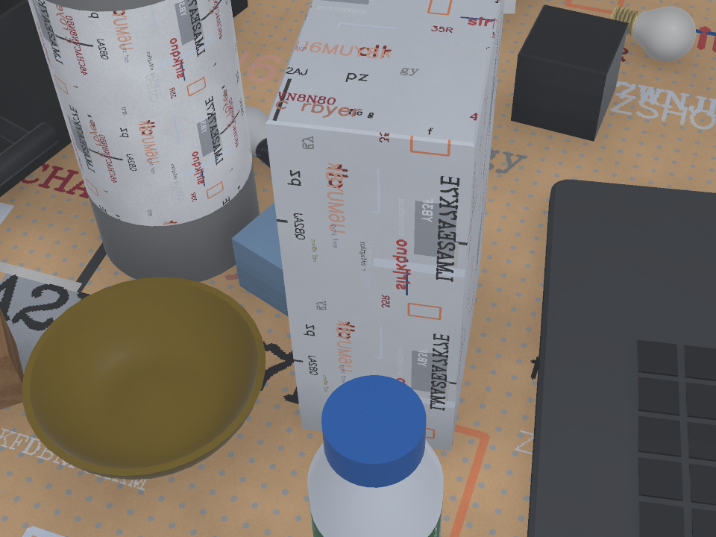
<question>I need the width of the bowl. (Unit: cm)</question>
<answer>Approximately 9.5 centimeters</answer>
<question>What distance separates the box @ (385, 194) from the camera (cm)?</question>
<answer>Approximately 32.1 centimeters</answer>
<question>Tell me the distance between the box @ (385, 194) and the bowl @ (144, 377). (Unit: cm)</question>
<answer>Approximately 17.4 centimeters</answer>
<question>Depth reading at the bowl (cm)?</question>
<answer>Approximately 44.7 centimeters</answer>
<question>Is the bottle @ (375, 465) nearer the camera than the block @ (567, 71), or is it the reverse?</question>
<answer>The bottle</answer>
